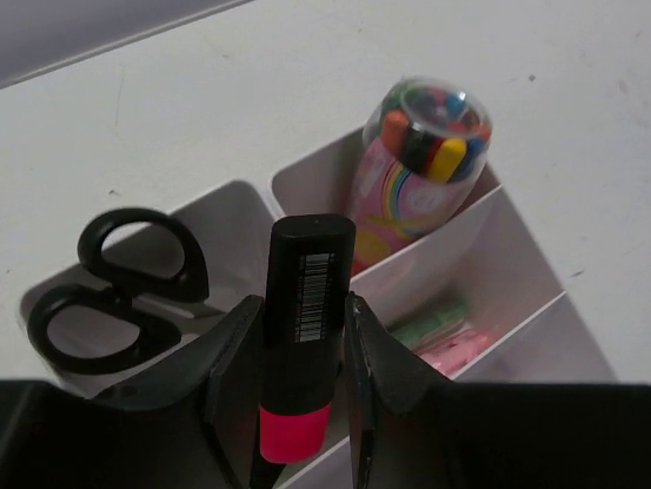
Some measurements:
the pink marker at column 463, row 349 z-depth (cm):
27
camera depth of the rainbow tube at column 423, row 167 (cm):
17
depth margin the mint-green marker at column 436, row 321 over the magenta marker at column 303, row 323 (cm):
13
